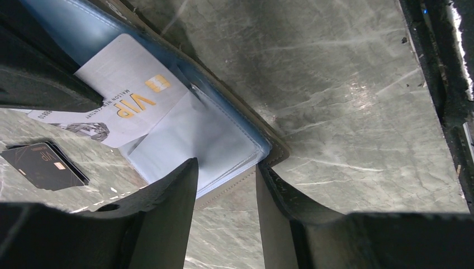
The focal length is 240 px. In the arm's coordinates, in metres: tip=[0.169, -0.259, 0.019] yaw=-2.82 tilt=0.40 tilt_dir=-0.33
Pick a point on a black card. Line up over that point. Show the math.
Black card: at (37, 161)
Spot straight below the gripper: (226, 164)
Error right in the image ~ -0.201 m
Error up in the image ~ -0.059 m
Image right, in the arm's axes = (cos(yaw), sin(yaw)) = (cos(-2.82), sin(-2.82)) = (-0.949, -0.316)
Image up, in the arm's axes = (-sin(yaw), cos(yaw)) = (0.316, -0.949)
Move = error right * image right + error up * image up = -0.201 * (-0.949, -0.316) + (-0.059) * (0.316, -0.949) = (0.172, 0.120) m
Goal = tip + move = (0.169, -0.259) + (0.172, 0.120) = (0.341, -0.139) m
Distance to move = sqrt(0.172**2 + 0.120**2) = 0.210 m
Lined up to begin with (within 0.02 m)? 0.210 >= 0.02, so no
